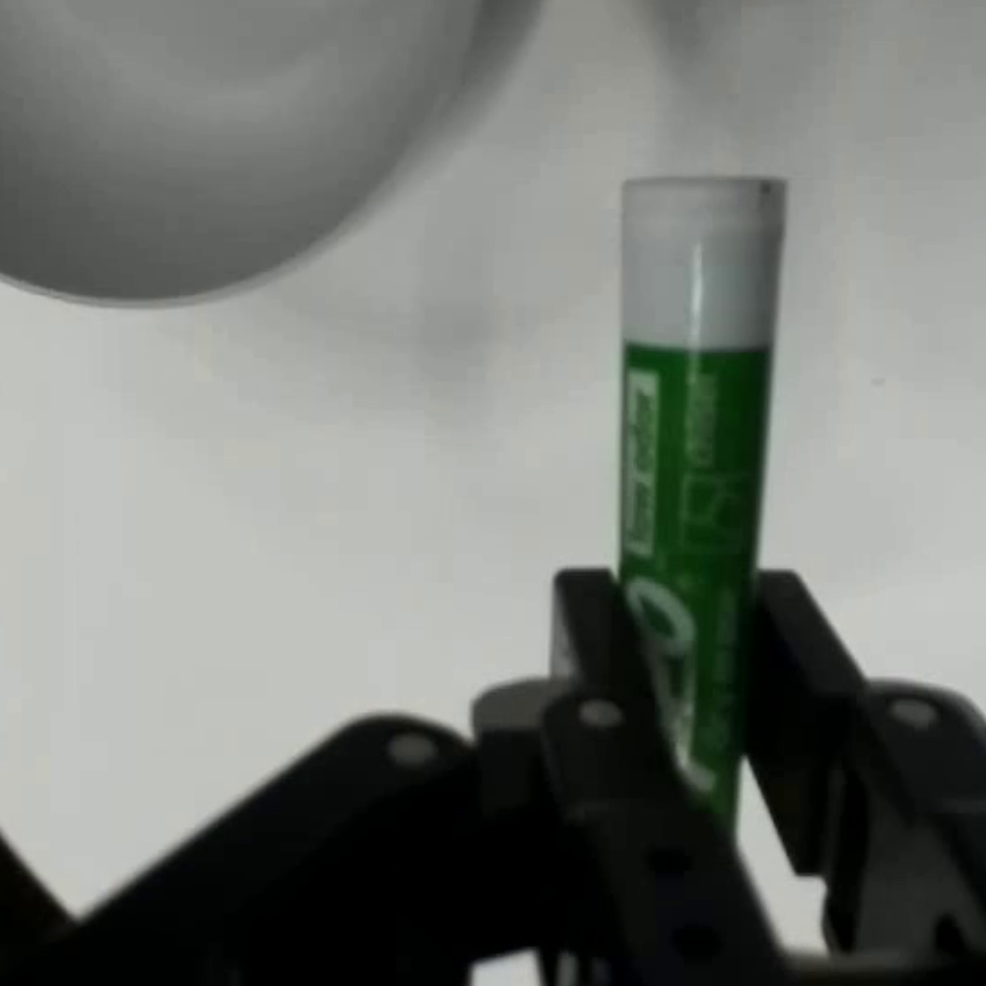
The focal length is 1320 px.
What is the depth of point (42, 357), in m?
0.401
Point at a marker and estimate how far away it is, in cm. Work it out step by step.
Position in the image: (697, 456)
Edges: (620, 504), (762, 506)
Apparent span = √((762 − 620)² + (506 − 504)²) = 142 px
Real span ≈ 1.6 cm
Depth = focal length × real span ÷ apparent span = 1320 × 1.6 ÷ 142 = 14.9 cm
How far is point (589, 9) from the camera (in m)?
0.315
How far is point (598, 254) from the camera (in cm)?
34.0
